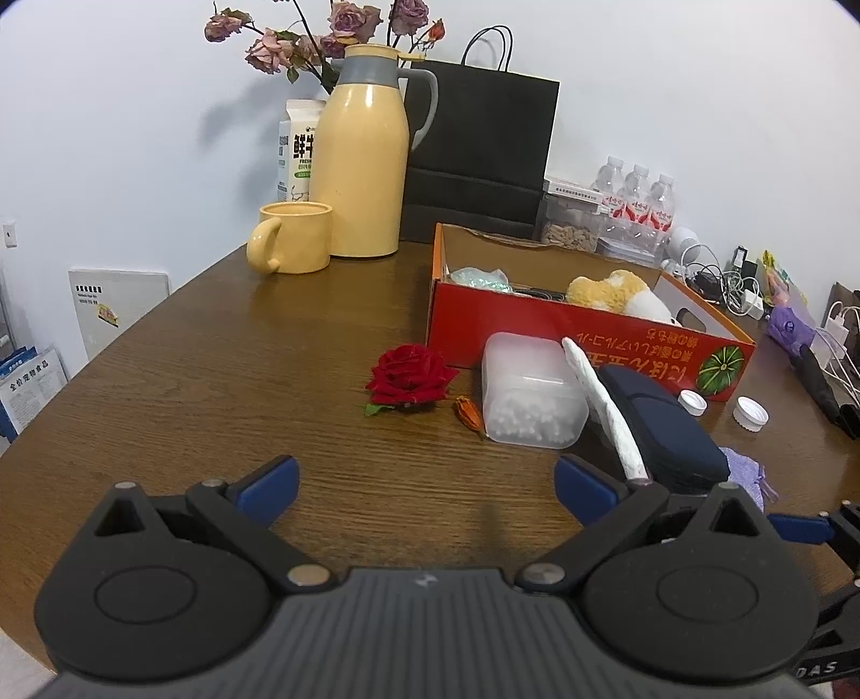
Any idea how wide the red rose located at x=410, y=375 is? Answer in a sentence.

From the image, the width of the red rose located at x=410, y=375 is estimated at 5.6 centimeters.

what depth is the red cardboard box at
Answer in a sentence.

Looking through the camera, the red cardboard box is about 30.7 centimeters away.

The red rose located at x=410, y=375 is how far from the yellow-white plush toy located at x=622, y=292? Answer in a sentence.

Taking depth into account, the yellow-white plush toy located at x=622, y=292 and the red rose located at x=410, y=375 are 27.9 centimeters apart.

